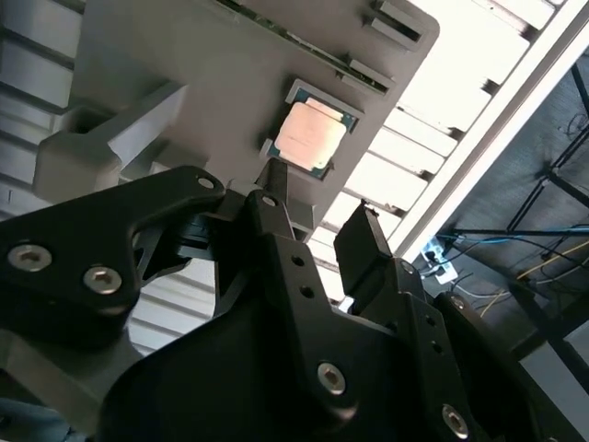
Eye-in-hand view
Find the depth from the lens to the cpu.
26.5 cm
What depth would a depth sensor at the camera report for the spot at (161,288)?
37.0 cm
